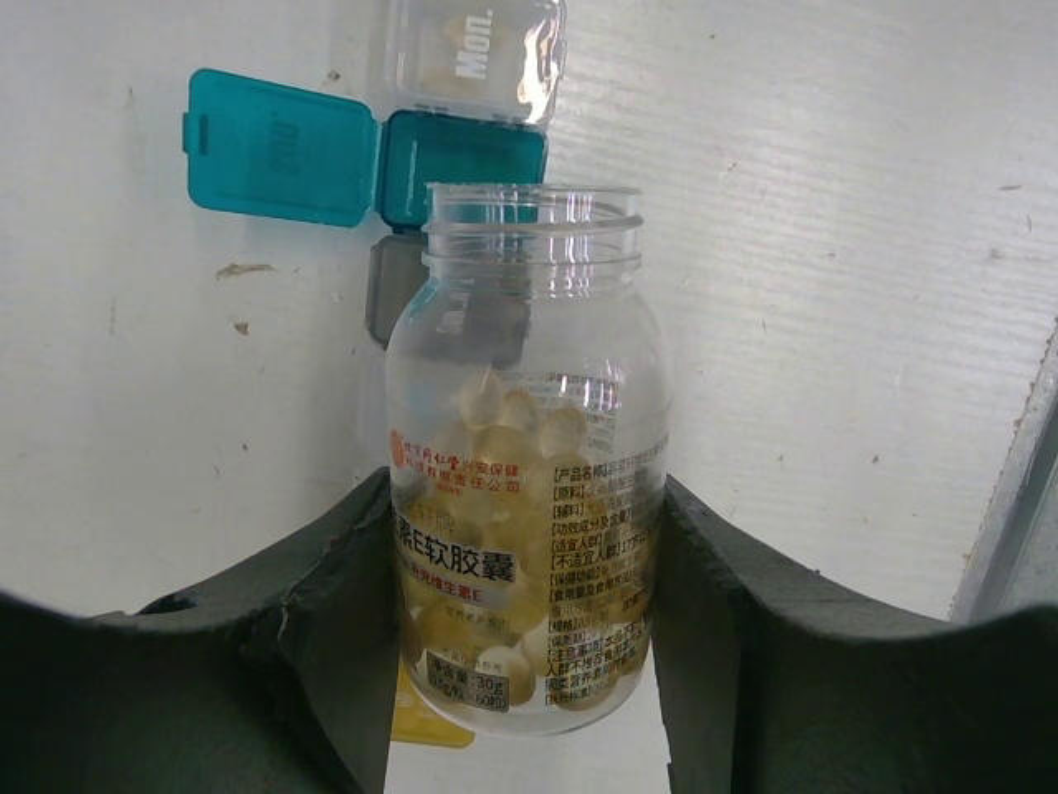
Q1. how big is the bottle at (531,379) lengthwise
A1. 9.0 centimetres.

Q2. In the real world, how wide is the bottle at (531,379)?
A2. 4.6 centimetres.

